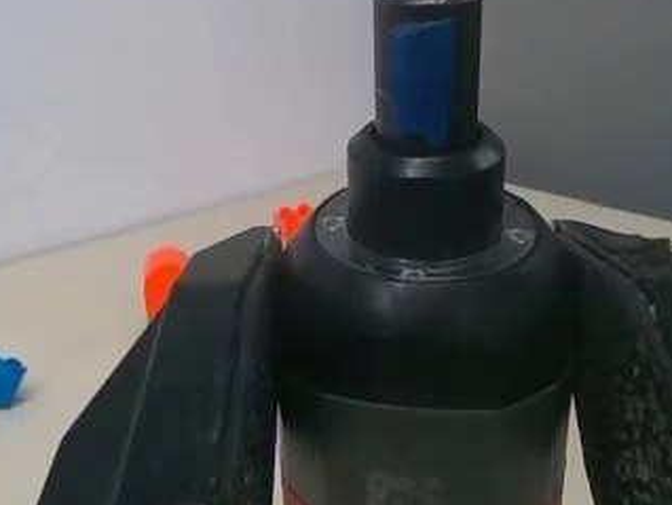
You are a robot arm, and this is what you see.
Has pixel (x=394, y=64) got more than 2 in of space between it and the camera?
yep
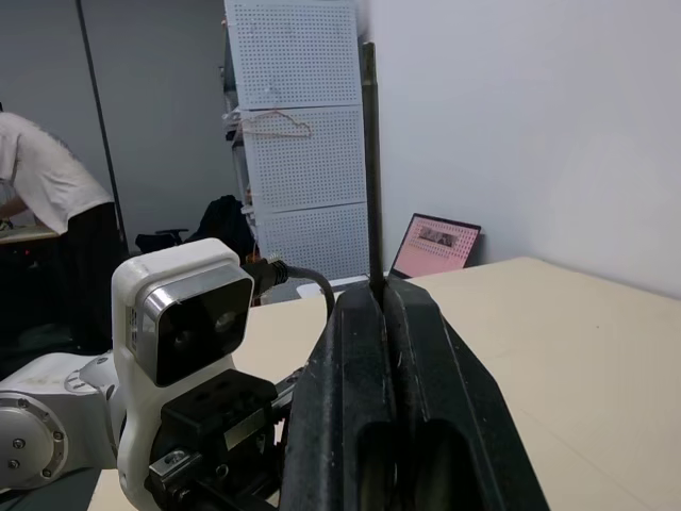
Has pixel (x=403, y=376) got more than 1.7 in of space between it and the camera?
yep
